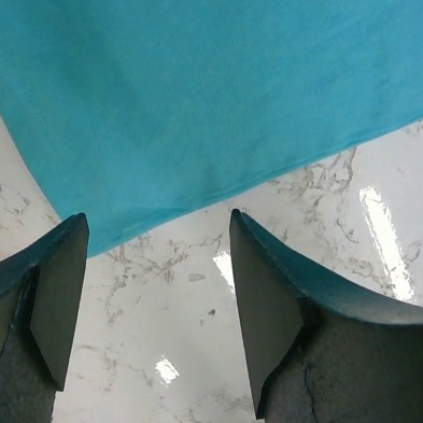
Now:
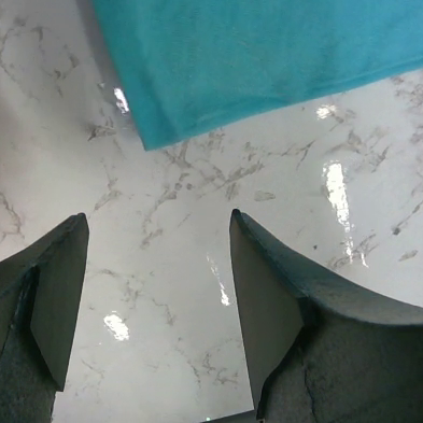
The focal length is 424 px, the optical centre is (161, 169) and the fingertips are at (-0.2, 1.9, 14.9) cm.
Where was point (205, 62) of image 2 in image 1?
[118, 192]
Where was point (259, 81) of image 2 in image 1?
[163, 198]
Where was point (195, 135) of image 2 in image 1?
[124, 241]
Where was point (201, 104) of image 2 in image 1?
[125, 219]
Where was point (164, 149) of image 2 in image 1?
[106, 252]
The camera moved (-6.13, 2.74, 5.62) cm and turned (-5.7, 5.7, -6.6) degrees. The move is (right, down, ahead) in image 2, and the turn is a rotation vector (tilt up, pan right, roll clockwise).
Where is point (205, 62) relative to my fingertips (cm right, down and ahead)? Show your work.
In image 1: (118, 192)
Lens distortion: small
Without the rotation = (118, 192) rotated by (5.7, -5.7, 6.6) degrees = (75, 142)
Disparity in x = 75 - 205 = -130 px
Pixels from centre = 75 - 161 = -86 px
Depth = (focal length * move right - pixels from centre * move ahead) / disparity = (424 * (-6.13) - (-86) * 5.62) / (-130) = (-2599.12 - (-483.32)) / (-130) = -2115.8 / (-130) = 16.3 cm
Right of the camera = (x - centre x) * depth / focal length = (205 - 161) * 16.3 / 424 = 1.7 cm
Down from the camera = (y - centre y) * depth / focal length = (62 - 169) * 16.3 / 424 = -4.1 cm
Offset = (right, down, depth) - fingertips = (1.7, -4.1, 16.3) - (-0.2, 1.9, 14.9) = (1.9, -6.0, 1.4) cm
Between the fingers? no
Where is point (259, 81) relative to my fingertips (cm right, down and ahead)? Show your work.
In image 1: (163, 198)
Lens distortion: small
Without the rotation = (163, 198) rotated by (5.7, -5.7, 6.6) degrees = (120, 153)
Disparity in x = 120 - 259 = -139 px
Pixels from centre = 120 - 161 = -41 px
Depth = (focal length * move right - pixels from centre * move ahead) / disparity = (424 * (-6.13) - (-41) * 5.62) / (-139) = (-2599.12 - (-230.42)) / (-139) = -2368.7 / (-139) = 17.0 cm
Right of the camera = (x - centre x) * depth / focal length = (259 - 161) * 17.0 / 424 = 3.9 cm
Down from the camera = (y - centre y) * depth / focal length = (81 - 169) * 17.0 / 424 = -3.5 cm
Offset = (right, down, depth) - fingertips = (3.9, -3.5, 17.0) - (-0.2, 1.9, 14.9) = (4.1, -5.4, 2.1) cm
Between the fingers? no
